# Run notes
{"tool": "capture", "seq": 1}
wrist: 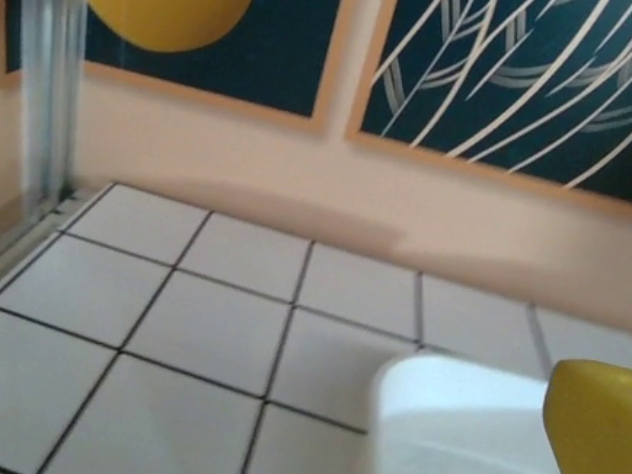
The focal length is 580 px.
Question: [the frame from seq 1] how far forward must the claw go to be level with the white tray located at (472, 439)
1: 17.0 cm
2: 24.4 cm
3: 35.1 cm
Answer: 1

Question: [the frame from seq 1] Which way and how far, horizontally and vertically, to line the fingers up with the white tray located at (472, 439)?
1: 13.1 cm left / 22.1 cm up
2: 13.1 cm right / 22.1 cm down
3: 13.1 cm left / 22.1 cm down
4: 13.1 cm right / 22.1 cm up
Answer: 2

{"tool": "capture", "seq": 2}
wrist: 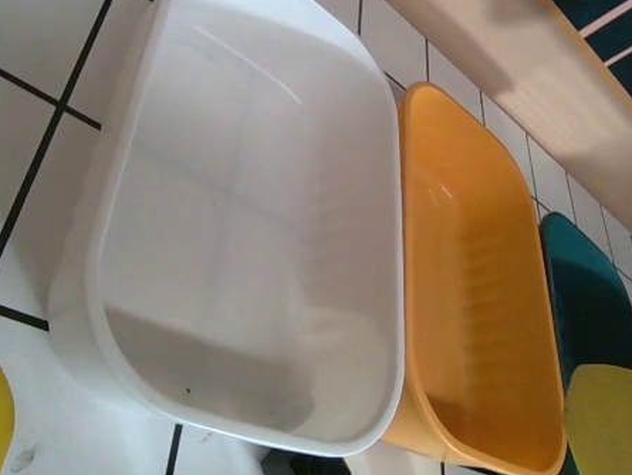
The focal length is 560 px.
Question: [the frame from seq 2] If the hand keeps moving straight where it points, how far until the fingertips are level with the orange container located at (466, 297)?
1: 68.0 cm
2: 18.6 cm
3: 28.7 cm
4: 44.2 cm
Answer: 3

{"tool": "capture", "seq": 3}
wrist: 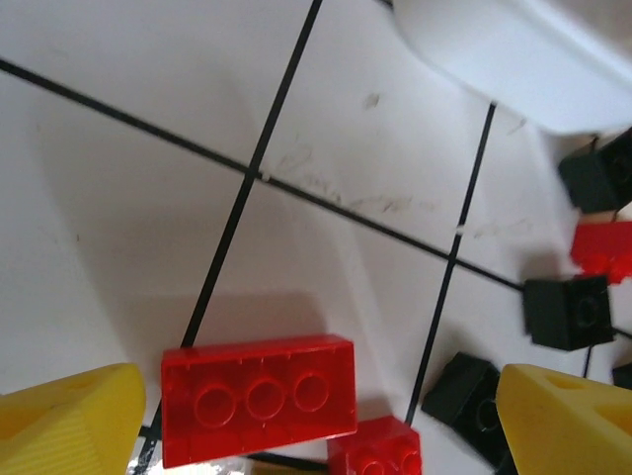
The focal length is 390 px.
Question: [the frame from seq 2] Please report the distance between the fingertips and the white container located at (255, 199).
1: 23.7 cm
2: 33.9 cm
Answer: 1

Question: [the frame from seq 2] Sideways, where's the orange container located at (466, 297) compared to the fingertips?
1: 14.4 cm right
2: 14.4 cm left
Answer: 1

